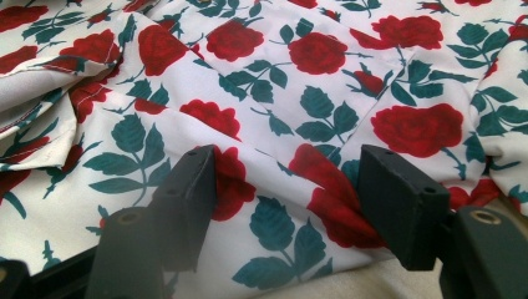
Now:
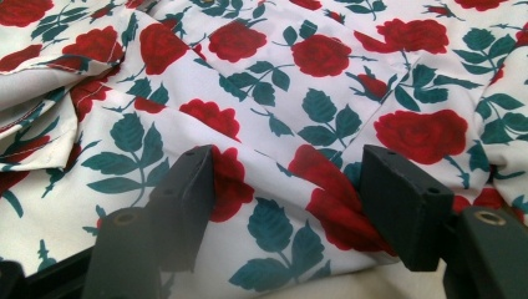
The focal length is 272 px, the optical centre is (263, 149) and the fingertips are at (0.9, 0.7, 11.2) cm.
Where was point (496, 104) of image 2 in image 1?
[490, 96]
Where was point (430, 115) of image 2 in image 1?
[426, 109]
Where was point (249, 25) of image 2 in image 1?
[246, 24]
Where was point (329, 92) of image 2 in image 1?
[326, 90]
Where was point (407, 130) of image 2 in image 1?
[404, 124]
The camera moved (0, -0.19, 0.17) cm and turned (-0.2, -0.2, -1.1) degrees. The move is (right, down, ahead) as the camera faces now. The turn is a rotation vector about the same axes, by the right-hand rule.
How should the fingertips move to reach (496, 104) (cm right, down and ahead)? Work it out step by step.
Same point in image 1: (490, 96)
Lens distortion: small
Corrected for the turn = (490, 96) rotated by (0.2, 0.2, 1.1) degrees = (493, 99)
Disparity in y = 99 − 104 = -5 px, too small to triangulate
Depth by eye ≈ 12.0 cm
Right of the camera = (x − centre x) × depth ÷ focal length = (496 − 263) × 12.0 ÷ 272 = 10.3 cm
Down from the camera = (y − centre y) × depth ÷ focal length = (104 − 149) × 12.0 ÷ 272 = -2.0 cm
From the fingertips = (right, down, depth) − fingertips = (10.3, -2.0, 12.0) − (0.9, 0.7, 11.2) = (9.4, -2.7, 0.8) cm
Is that point where the fingertips would close? no
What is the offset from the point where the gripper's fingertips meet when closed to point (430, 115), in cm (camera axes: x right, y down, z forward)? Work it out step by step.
Same point in image 1: (426, 109)
Lens distortion: small
Corrected for the turn = (426, 109) rotated by (0.2, 0.2, 1.1) degrees = (428, 111)
Disparity in y = 111 − 115 = -4 px, too small to triangulate
Depth by eye ≈ 12.2 cm
Right of the camera = (x − centre x) × depth ÷ focal length = (430 − 263) × 12.2 ÷ 272 = 7.5 cm
Down from the camera = (y − centre y) × depth ÷ focal length = (115 − 149) × 12.2 ÷ 272 = -1.5 cm
From the fingertips = (right, down, depth) − fingertips = (7.5, -1.5, 12.2) − (0.9, 0.7, 11.2) = (6.6, -2.2, 1.0) cm
Is that point where the fingertips would close? no
